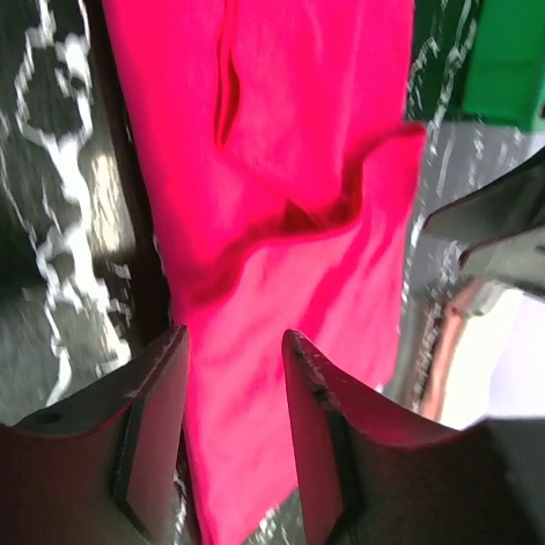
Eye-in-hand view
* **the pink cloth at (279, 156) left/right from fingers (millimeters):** 18 to the right
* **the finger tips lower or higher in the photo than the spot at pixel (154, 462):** higher
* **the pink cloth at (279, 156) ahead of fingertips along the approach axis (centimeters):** 8.8
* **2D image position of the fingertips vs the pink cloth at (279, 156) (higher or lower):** lower
